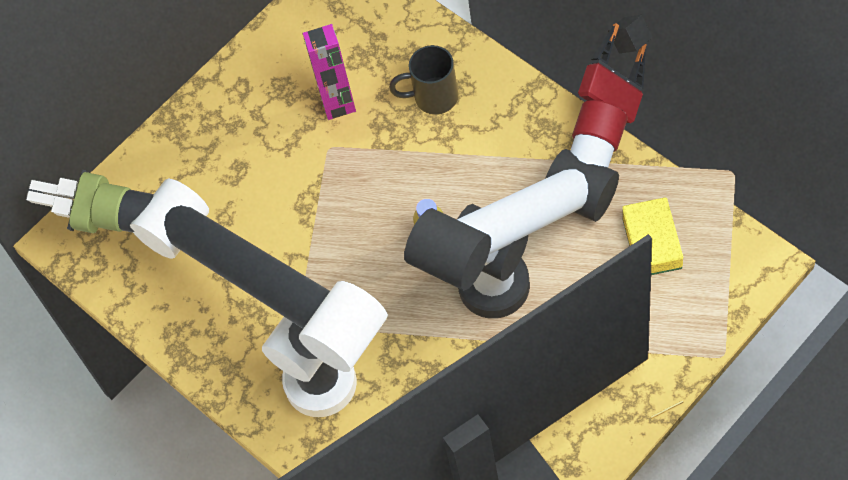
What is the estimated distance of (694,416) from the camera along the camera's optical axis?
3.188 m

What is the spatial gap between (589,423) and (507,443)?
0.175 meters

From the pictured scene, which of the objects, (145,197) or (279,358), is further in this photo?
(145,197)

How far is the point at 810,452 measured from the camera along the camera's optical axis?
2.346 meters

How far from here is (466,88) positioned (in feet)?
9.230

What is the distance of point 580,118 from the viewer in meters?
2.669

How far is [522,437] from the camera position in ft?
7.965

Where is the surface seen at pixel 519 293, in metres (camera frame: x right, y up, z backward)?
(0.142, -0.079, -2.599)

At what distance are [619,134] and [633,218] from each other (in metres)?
0.133

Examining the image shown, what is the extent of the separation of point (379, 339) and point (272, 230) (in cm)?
25.8

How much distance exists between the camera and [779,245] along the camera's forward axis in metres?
2.631

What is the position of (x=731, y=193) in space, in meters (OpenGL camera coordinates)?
(0.471, 0.071, -2.679)

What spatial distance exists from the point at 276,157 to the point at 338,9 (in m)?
0.294

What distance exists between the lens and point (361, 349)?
89.45 inches

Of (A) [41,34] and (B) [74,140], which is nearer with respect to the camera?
(A) [41,34]

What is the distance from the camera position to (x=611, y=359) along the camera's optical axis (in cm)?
240.0

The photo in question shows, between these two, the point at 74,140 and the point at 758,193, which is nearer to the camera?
the point at 74,140
